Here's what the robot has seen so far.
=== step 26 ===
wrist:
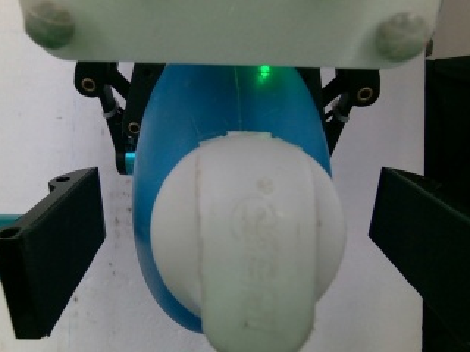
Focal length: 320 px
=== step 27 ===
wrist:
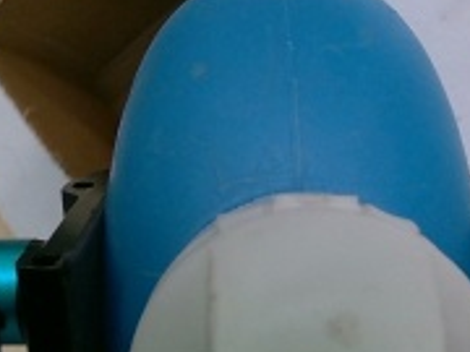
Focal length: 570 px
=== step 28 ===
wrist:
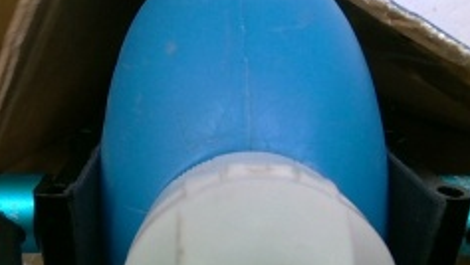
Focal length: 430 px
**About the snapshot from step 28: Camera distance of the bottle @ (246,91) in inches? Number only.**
3.1

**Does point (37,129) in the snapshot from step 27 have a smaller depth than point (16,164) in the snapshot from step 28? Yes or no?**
No

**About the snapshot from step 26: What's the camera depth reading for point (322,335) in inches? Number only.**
10.9

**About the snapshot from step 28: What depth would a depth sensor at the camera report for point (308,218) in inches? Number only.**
2.3

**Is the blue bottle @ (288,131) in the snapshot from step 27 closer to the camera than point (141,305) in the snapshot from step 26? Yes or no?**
Yes

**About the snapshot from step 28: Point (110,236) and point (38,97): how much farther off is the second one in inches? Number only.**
1.8

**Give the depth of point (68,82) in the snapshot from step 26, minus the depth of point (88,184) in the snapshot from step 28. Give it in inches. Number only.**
7.2

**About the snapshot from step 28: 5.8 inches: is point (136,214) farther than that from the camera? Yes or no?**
No

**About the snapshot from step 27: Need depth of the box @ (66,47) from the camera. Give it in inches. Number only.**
13.2

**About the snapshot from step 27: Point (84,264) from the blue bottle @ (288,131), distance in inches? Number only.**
1.4

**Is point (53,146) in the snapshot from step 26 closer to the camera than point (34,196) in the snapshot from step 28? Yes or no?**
No

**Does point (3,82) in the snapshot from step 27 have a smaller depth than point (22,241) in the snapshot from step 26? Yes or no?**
No

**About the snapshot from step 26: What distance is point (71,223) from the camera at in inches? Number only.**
3.2

